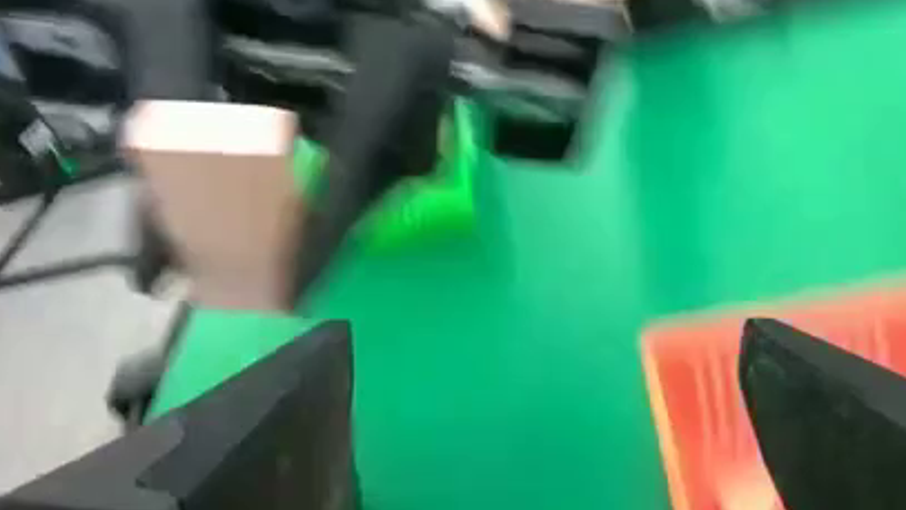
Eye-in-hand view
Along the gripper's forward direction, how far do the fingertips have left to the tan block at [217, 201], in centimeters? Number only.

5.1

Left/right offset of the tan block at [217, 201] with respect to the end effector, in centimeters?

6.6 to the left

